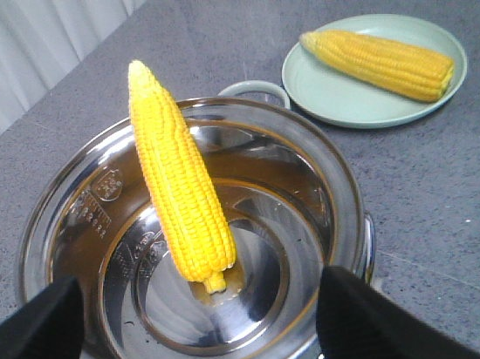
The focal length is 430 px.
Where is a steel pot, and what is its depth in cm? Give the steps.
Position in the image: (351, 200)
Opposite edges: (18, 257), (372, 257)
Span in pixels = 372 - 18 = 354 px
Actual span: about 23.2 cm
Distance from the camera = focal length * actual span / span in pixels = 430 * 23.2 / 354 = 28.2 cm
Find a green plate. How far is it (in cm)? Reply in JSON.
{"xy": [350, 100], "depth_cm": 50.2}
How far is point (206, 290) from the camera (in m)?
0.36
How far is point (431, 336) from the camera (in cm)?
8.0
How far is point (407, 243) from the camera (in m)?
0.39
